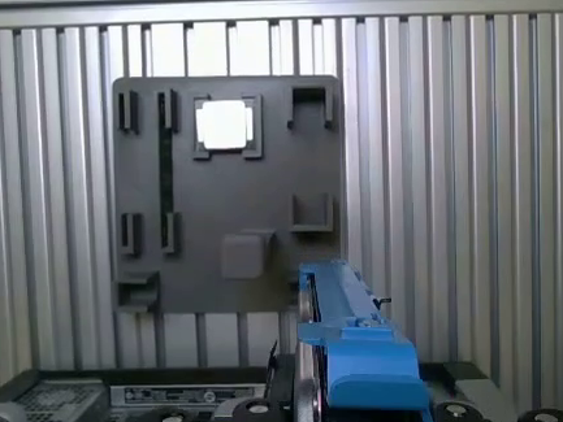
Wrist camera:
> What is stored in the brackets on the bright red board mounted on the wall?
The board is dark grey, not red.
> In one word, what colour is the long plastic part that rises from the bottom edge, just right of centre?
Blue
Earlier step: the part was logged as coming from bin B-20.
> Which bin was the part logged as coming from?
The part was logged as coming from bin B-20.
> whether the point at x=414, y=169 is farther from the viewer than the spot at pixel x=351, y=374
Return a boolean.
True
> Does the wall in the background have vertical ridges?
Yes, it does.
